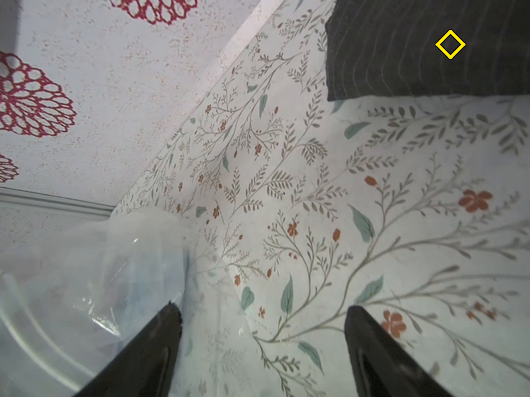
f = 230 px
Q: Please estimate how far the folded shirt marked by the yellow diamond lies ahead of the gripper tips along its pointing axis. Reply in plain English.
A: 4.0 in from the fingertips.
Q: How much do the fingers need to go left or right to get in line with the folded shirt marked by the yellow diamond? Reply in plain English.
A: It's 4.6 in to the right.
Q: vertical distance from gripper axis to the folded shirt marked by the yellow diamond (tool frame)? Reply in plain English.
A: Estimate: 4.0 in up.
